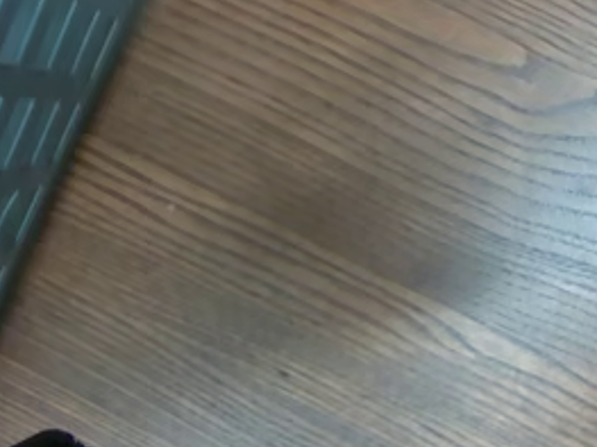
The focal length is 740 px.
what is distance of the point at 94,414 to the camera
(Unit: m) Use a full sentence. -> From the viewpoint of this photo, the point at 94,414 is 0.372 m away.
Tell me the distance between the camera and the point at 400,420. (Unit: m) Use a full sentence. -> From where the picture was taken, the point at 400,420 is about 0.347 m away.
How far off is the point at 35,314 from whoever took this picture, in m? Use a full sentence. -> The scene depth at the point at 35,314 is 0.373 m.
